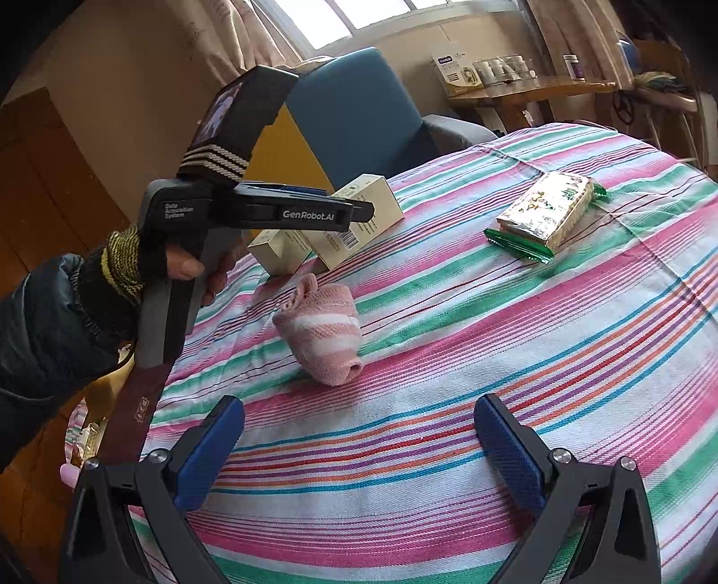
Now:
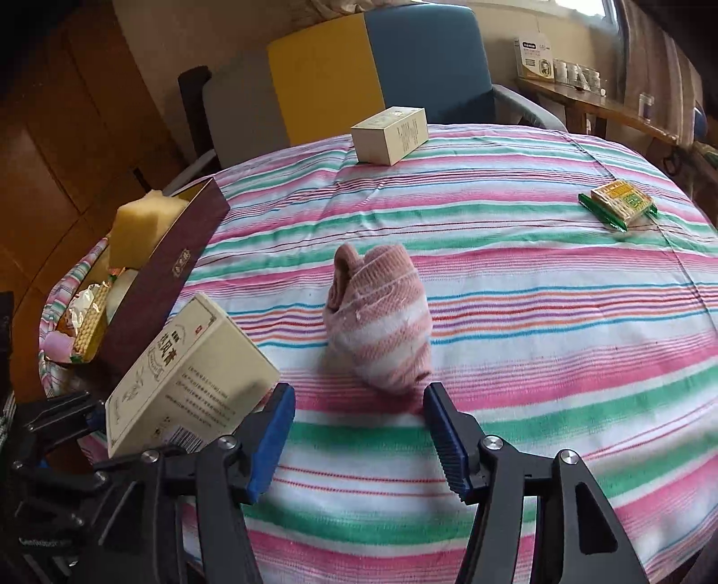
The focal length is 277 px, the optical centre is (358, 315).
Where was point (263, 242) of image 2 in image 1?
[193, 386]
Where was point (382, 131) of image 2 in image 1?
[267, 245]
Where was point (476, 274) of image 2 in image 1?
[325, 412]
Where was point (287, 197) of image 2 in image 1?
[214, 332]
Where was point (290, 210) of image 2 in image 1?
[213, 348]
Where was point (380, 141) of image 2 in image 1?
[271, 254]
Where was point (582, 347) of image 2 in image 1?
[438, 501]
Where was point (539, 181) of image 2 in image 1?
[439, 233]
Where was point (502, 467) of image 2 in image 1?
on the gripper
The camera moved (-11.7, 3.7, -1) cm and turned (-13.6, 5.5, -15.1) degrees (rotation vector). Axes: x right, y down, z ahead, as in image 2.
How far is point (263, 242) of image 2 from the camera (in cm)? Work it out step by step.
Match in image 1: (193, 386)
Lens distortion: too large to triangulate
Depth ~ 24.9 cm
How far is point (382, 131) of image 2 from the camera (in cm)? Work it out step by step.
Match in image 1: (267, 245)
Lens distortion: too large to triangulate
Depth ~ 25.2 cm
